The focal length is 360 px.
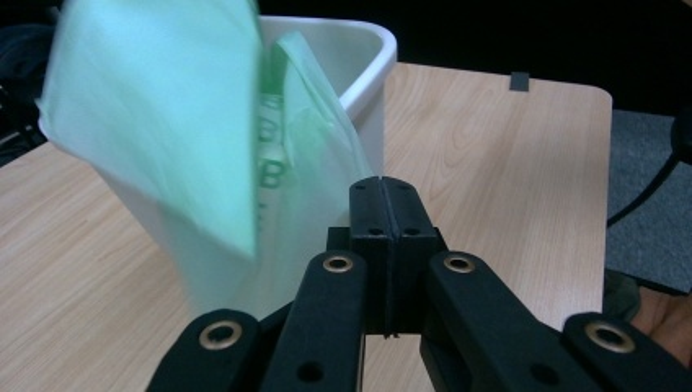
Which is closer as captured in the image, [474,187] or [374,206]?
[374,206]

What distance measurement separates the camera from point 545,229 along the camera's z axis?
266mm

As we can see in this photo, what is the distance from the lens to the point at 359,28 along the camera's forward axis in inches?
6.81

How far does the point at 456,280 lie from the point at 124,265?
298 mm

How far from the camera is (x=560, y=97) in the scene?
393 millimetres

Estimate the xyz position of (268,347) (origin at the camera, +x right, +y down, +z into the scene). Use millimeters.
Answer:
(-14, 27, 64)

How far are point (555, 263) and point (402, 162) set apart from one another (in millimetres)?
155

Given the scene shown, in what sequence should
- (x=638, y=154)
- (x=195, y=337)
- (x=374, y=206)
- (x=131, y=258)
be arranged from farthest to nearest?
(x=638, y=154) → (x=131, y=258) → (x=374, y=206) → (x=195, y=337)

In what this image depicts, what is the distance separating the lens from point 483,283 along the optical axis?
0.221 ft

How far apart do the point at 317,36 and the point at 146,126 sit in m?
0.110

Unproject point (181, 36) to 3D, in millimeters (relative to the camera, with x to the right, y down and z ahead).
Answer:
(-67, -65, 143)

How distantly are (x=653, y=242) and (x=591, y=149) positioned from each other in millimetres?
896

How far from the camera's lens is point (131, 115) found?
12.4 cm

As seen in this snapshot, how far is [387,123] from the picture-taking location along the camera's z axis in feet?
1.281

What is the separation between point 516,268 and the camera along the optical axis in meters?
0.245

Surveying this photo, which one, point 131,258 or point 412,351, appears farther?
point 131,258

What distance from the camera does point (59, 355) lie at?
0.235 meters
